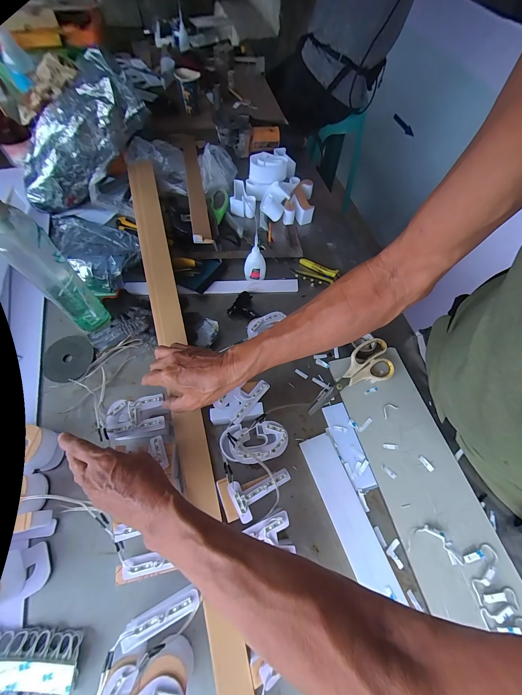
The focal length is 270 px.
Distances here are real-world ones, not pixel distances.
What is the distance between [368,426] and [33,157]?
911 millimetres

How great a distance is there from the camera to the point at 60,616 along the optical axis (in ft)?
1.11

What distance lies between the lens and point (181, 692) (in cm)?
28.4

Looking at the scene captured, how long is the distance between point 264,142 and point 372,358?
2.302ft

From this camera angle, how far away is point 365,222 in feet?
5.89

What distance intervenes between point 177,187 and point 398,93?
124.1 cm

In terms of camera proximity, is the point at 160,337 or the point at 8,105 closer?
the point at 160,337

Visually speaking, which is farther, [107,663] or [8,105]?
[8,105]

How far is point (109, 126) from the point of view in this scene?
566 mm

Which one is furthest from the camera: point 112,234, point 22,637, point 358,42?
point 358,42

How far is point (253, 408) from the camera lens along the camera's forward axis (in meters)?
0.43

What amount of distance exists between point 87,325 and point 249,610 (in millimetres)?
494

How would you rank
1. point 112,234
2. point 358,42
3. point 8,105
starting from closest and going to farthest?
point 112,234 < point 8,105 < point 358,42

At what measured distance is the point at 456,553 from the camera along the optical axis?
0.38 m

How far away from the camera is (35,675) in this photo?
303 millimetres

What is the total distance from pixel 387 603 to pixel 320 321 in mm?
263

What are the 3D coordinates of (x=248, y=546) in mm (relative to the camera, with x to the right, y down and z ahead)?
(-12, 185, 253)

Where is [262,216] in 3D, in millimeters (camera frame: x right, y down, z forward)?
(3, -326, 673)

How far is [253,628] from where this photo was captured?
20.3 centimetres

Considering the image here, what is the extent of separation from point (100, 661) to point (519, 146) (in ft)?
2.15

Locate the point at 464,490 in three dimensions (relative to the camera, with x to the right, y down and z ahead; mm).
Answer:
(314, 221, 419)

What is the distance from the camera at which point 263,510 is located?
1.203ft
